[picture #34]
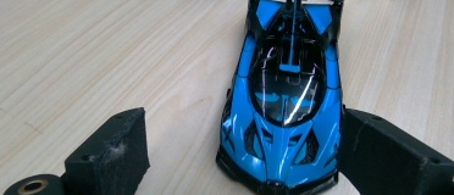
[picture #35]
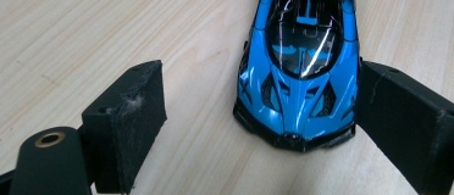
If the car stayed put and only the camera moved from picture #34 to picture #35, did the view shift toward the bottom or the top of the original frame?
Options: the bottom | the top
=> the bottom
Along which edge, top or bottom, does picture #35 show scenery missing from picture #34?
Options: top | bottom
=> bottom
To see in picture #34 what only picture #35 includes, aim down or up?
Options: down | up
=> down
